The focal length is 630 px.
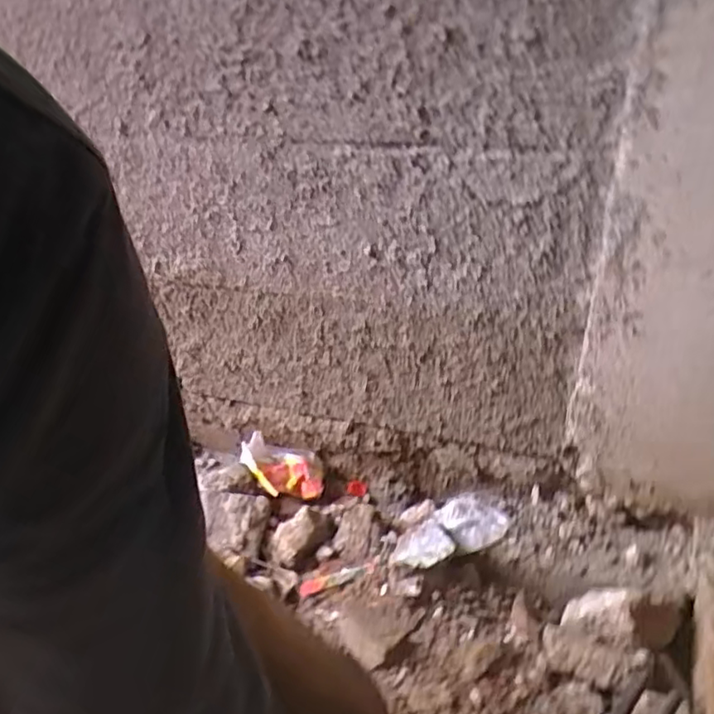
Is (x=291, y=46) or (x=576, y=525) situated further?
(x=576, y=525)

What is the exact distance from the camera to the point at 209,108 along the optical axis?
749 mm

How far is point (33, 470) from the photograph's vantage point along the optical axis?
0.185 meters

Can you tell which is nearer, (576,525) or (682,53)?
(682,53)

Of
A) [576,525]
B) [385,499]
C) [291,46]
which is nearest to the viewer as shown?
[291,46]

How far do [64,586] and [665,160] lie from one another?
0.608 meters

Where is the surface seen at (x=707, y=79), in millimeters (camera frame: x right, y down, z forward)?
(300, -238, 540)

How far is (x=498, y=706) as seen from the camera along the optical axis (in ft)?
2.215

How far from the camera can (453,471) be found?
0.940 m

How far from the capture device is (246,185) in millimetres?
786

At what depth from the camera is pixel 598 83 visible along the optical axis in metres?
0.585

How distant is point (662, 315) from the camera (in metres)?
0.678

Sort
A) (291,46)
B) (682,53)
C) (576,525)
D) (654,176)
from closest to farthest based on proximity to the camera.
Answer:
(682,53) → (654,176) → (291,46) → (576,525)

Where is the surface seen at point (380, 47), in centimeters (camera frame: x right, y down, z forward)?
(2.4, -32.1, 65.4)

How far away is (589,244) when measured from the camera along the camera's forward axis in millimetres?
670

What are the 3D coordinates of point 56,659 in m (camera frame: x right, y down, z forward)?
(-0.106, 0.107, 0.223)

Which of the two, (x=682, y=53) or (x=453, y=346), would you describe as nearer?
(x=682, y=53)

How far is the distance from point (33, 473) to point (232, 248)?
695 mm

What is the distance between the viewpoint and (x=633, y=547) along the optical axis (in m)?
0.807

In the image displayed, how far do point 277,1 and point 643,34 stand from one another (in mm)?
361

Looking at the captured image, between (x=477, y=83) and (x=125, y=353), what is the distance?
54.6 cm

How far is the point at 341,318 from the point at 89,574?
0.654m

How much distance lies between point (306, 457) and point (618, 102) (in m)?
0.671
